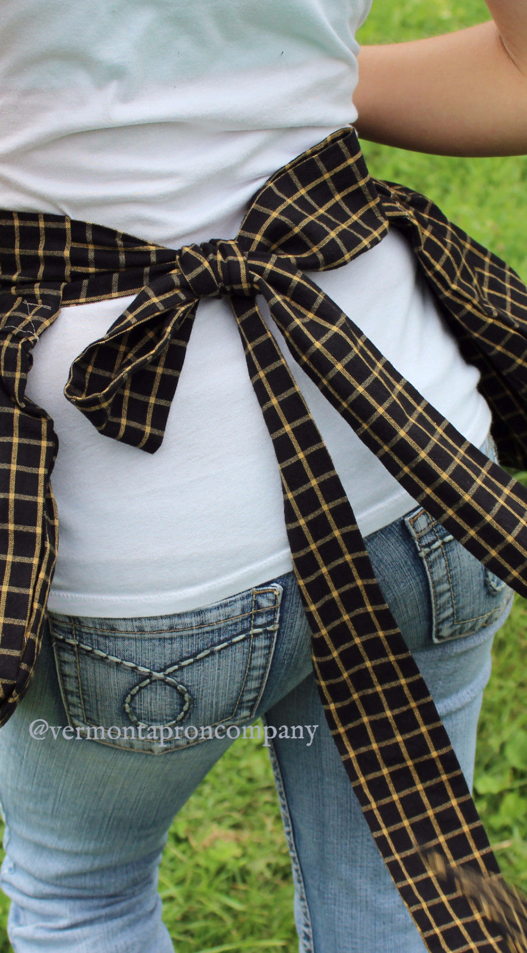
How long is the knot of fabric at <216, 269>?
Answer:
2.1 inches
